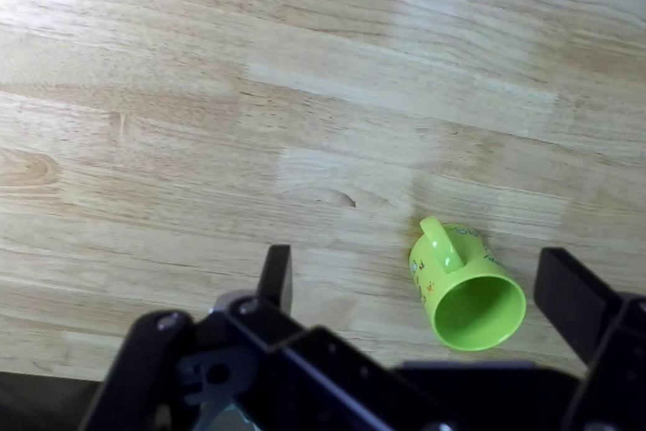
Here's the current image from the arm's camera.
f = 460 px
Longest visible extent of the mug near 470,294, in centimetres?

About 12.2cm

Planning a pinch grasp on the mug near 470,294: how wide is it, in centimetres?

About 7.8cm

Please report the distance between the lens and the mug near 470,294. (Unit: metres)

About 0.479m

